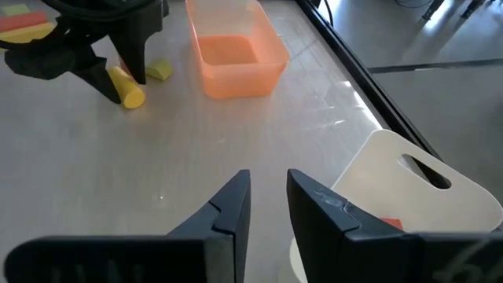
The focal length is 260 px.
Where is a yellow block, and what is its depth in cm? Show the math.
Location: (131, 93)
Edge pixels: (119, 67), (137, 107)
Apparent size = √((137 - 119)² + (107 - 67)²) = 44 px
True size ≈ 6.1 cm
Depth = focal length × true size / apparent size = 260 × 6.1 / 44 = 36.0 cm
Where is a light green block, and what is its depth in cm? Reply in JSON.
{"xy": [159, 69], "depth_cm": 37.9}
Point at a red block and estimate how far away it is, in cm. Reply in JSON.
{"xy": [21, 20], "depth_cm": 37.8}
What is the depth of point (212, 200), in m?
0.077
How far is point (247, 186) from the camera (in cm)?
8.9
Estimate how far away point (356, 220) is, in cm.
6.5
